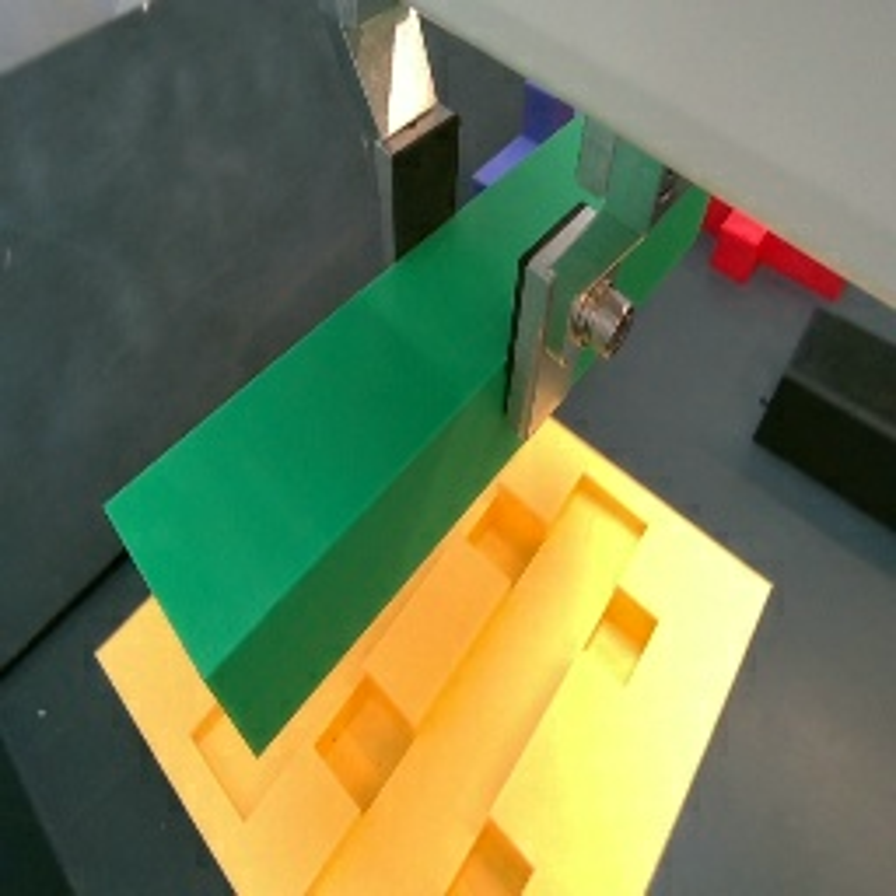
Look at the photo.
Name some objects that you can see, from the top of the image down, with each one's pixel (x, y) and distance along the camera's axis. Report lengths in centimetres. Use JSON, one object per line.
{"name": "blue plastic block", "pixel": [540, 117], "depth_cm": 42.6}
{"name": "red plastic block", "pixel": [743, 243], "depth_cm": 43.9}
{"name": "black block", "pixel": [831, 414], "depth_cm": 33.0}

